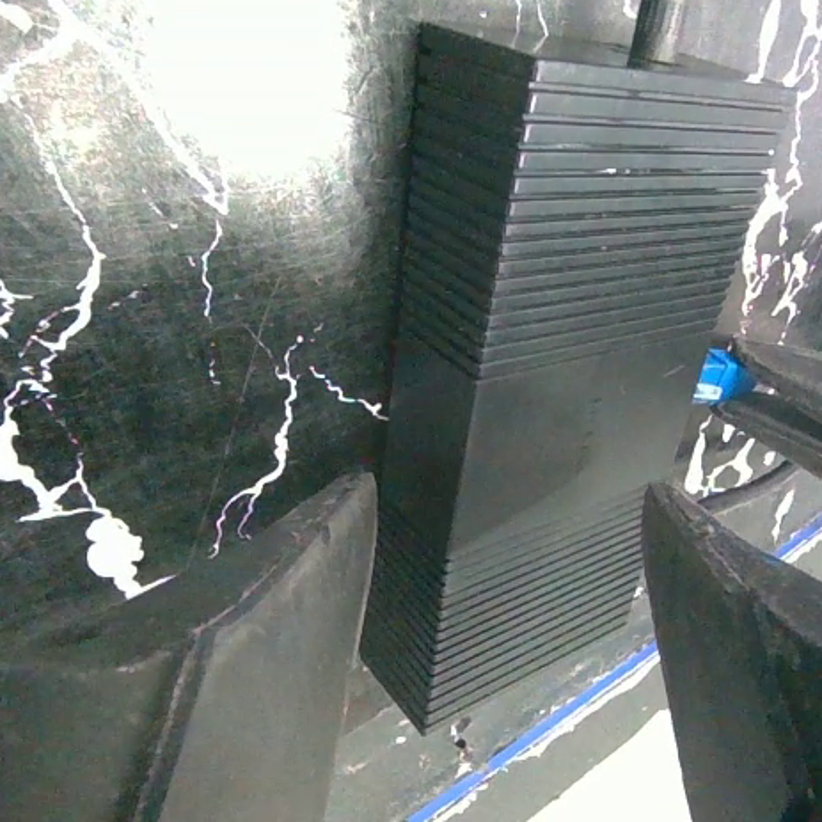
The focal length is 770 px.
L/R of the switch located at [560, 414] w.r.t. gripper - right
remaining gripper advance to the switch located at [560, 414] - 0.9 centimeters
